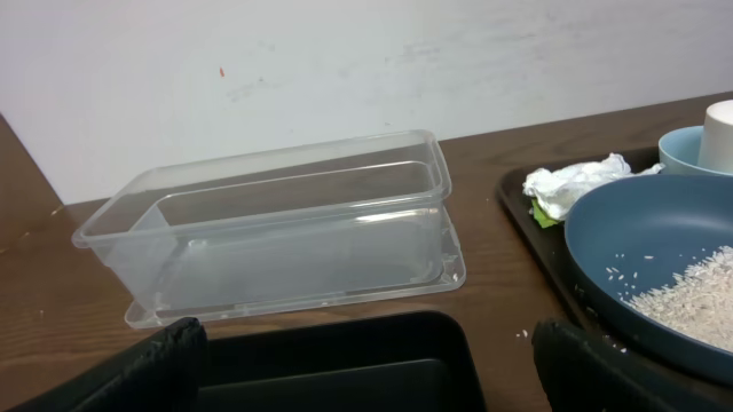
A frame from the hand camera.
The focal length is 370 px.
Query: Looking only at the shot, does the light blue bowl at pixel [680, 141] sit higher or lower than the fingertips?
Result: higher
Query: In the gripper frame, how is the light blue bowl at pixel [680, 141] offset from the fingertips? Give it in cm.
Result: right by 32.4 cm, then down by 3.5 cm, then forward by 30.4 cm
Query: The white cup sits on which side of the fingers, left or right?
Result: right
